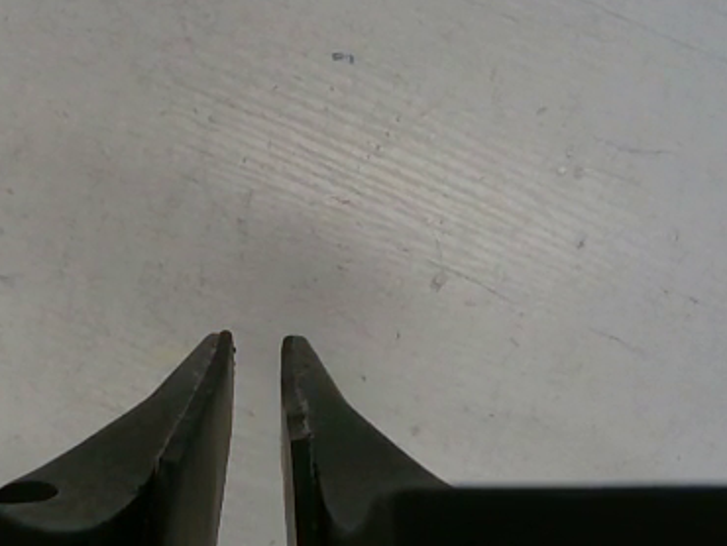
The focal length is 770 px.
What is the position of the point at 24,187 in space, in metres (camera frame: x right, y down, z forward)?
(-0.109, -0.028, 0.238)

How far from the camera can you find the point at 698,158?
0.841ft

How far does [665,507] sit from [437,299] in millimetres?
216

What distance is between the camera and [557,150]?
0.252 meters

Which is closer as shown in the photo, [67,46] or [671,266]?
[67,46]

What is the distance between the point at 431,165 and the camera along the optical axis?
9.81 inches

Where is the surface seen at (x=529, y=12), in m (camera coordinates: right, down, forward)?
(0.052, -0.083, 0.249)

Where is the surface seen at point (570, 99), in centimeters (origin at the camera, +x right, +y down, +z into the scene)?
(6.5, -5.5, 25.2)

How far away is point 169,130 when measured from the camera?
0.241 metres

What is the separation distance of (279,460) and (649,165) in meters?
0.152

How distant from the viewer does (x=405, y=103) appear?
24.7 centimetres

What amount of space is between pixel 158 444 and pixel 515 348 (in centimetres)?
18.1

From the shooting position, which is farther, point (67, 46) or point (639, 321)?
point (639, 321)

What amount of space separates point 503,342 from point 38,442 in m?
0.156

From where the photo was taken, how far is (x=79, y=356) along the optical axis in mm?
243

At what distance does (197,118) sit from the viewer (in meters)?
0.242

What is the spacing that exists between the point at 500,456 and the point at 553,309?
51 mm

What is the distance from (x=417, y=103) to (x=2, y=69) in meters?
0.133

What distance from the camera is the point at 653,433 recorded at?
260 mm

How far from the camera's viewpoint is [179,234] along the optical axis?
244mm
